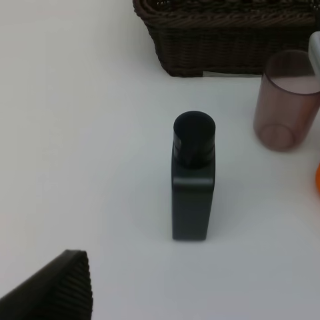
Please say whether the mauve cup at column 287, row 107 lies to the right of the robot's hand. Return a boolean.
true
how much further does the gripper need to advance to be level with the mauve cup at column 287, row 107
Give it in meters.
0.285 m
